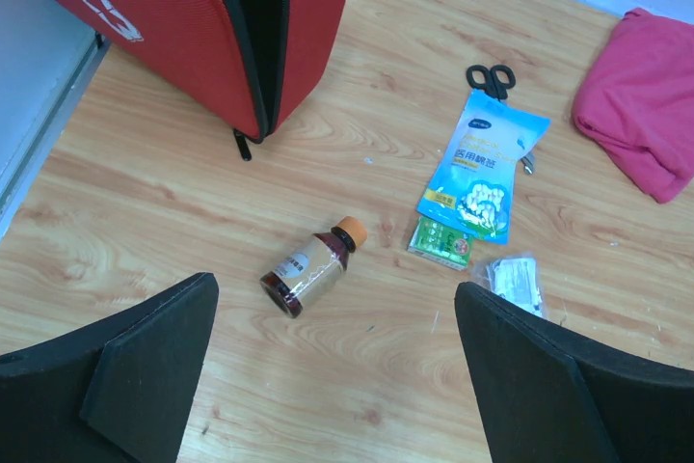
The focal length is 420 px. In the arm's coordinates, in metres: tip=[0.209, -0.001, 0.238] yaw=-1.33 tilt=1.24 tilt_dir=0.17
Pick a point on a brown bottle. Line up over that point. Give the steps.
Brown bottle: pixel (310, 269)
Where the gripper would land: (287, 348)
Gap right in the picture ≈ 0.012 m
Gap up in the picture ≈ 0.059 m
Picture right, in the arm's axes = (cos(yaw), sin(yaw)) = (cos(-1.33), sin(-1.33)) = (0.238, -0.971)
Picture up, in the arm's axes = (-sin(yaw), cos(yaw)) = (0.971, 0.238)
Move = gap right · picture right + gap up · picture up = 0.012 · (0.238, -0.971) + 0.059 · (0.971, 0.238) = (0.060, 0.002) m
New position = tip + move = (0.209, -0.001) + (0.060, 0.002) = (0.269, 0.001) m
Distance to move = √(0.060² + 0.002²) = 0.060 m
Already lined up (within 0.02 m)? 0.060 ≥ 0.02, so no
